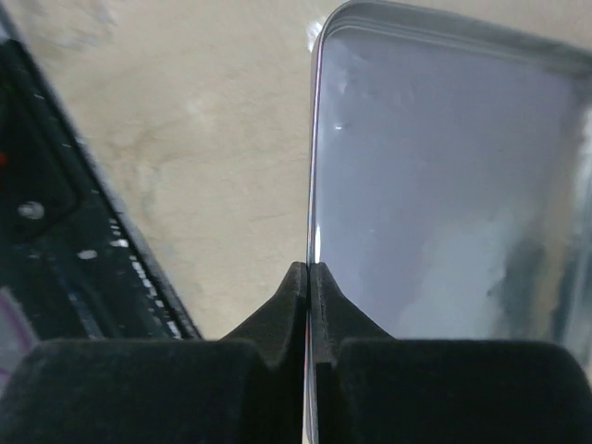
Which is further into the scene, point 324,191 or point 92,189?
Answer: point 92,189
Depth of point 53,92 minus depth of point 453,198 in centimetres? Leave out the unit.
Answer: 11.7
Tell me which of point 536,224 and point 156,201 sits nearer to the lens.
Answer: point 536,224
Point 324,191 and point 453,198: distance in centimetres? Leave out the unit.
Answer: 7.1
Please tell me the depth of point 196,47 as seen from the camera. I need it in centimetres. Leave out the unit.
Answer: 26.9
What's the as-the-crow-flies distance from point 196,47 to point 536,224 in centimetres? Leave out the unit.
Answer: 23.4
How far is point 53,92 away from point 156,201 in centimetres? Leave out the unit.
Answer: 11.2
